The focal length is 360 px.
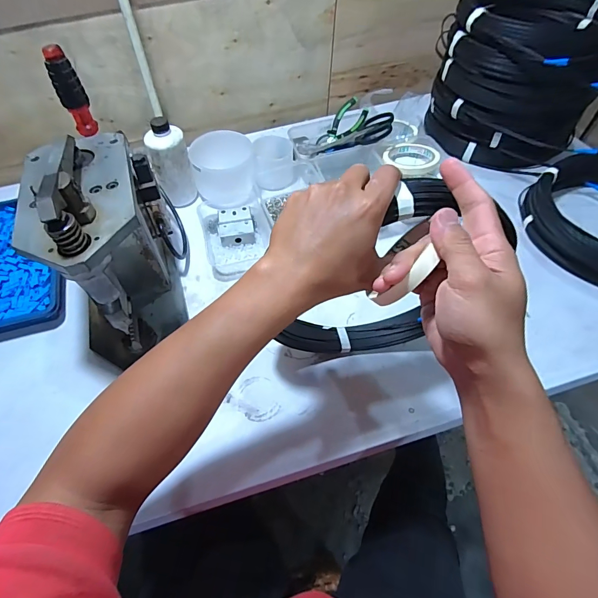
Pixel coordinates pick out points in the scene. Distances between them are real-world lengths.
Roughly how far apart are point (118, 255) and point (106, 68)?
1.795ft

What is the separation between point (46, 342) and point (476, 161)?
2.844 ft

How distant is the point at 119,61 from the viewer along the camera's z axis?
0.769 meters

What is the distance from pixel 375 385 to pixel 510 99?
1.810 ft

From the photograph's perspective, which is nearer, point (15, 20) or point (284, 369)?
point (284, 369)

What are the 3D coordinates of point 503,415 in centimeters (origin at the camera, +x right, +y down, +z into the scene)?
(14.2, 8.2, 26.9)

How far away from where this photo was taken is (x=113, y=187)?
1.376 feet

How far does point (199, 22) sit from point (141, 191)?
0.491 meters

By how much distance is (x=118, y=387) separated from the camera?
276mm

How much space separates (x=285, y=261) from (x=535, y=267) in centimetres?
50.6

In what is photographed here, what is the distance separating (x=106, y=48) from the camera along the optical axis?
29.03 inches

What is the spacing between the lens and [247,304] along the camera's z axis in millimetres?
289

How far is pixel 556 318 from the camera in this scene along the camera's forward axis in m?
0.578

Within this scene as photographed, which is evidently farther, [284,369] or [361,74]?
[361,74]

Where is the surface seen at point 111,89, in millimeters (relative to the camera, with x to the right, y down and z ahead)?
(-436, -484, 799)

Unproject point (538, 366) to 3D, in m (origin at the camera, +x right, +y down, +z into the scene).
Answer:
(0.322, 0.092, 0.527)

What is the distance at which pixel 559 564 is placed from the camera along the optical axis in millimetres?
261

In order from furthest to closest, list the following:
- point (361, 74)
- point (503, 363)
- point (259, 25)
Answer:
point (361, 74), point (259, 25), point (503, 363)

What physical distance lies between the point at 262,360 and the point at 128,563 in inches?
13.13

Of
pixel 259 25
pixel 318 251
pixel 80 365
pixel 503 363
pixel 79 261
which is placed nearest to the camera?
pixel 503 363

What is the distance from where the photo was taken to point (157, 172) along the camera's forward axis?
2.123ft

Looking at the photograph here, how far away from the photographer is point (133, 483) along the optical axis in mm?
262

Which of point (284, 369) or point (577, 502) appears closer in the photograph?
point (577, 502)
